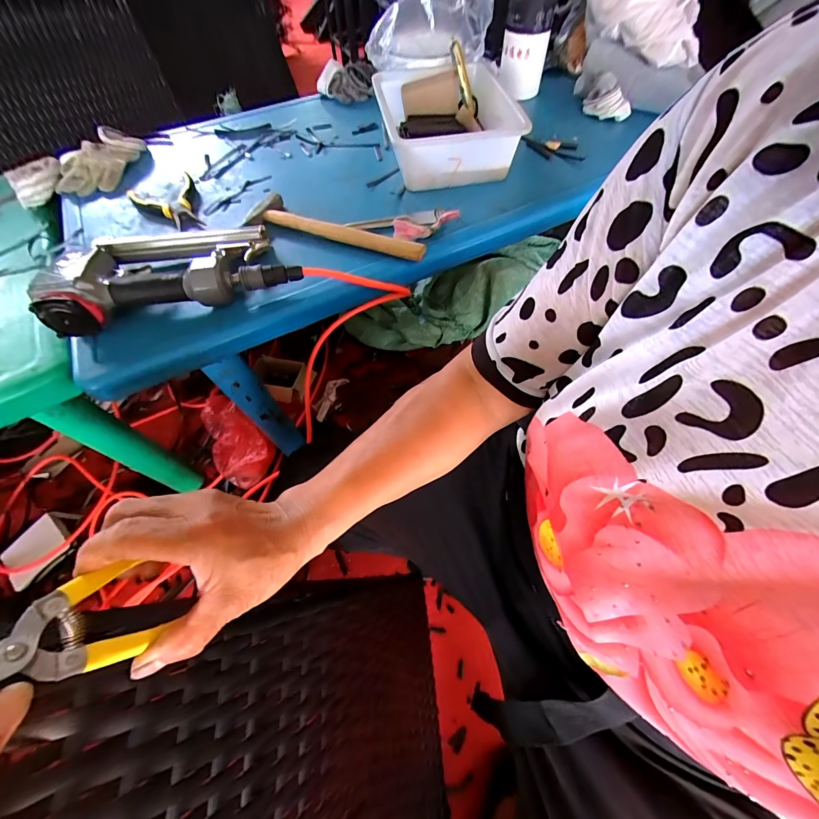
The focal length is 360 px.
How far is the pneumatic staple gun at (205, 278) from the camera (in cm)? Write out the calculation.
Edge pixels: (44, 323), (301, 267)
Real size parallel to the image plane ≈ 33.4 cm
Apparent size = √((301 - 44)² + (323 - 267)²) = 263 px
Distance from the camera = focal length × real size / apparent size = 360 × 33.4 / 263 = 45.7 cm
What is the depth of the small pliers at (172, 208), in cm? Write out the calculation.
Edge pixels: (131, 203), (195, 184)
Real size parallel to the image plane ≈ 10.4 cm
Apparent size = √((195 - 131)² + (203 - 184)²) = 67 px
Distance from the camera = focal length × real size / apparent size = 360 × 10.4 / 67 = 55.9 cm
